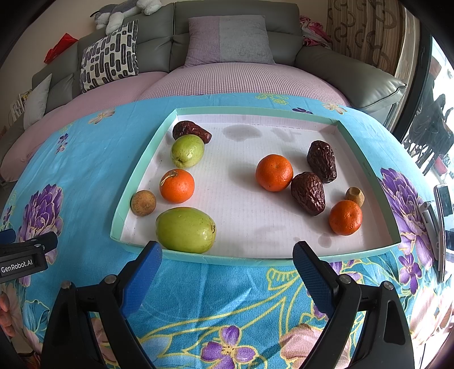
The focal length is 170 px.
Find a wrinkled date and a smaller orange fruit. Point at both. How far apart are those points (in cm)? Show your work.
Wrinkled date: at (185, 127), depth ≈ 22.0 cm
Smaller orange fruit: at (177, 185), depth ≈ 15.9 cm
Difference across the image ≈ 8.3 cm
Depth difference = 22.0 - 15.9 = 6.1 cm
Total distance = √(difference across the image² + depth difference²) = √(8.3² + 6.1²) = 10.3 cm
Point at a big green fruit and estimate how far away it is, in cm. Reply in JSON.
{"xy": [186, 230], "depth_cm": 12.4}
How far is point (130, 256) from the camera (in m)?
0.144
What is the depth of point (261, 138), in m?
0.246
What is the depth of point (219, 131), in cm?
25.7
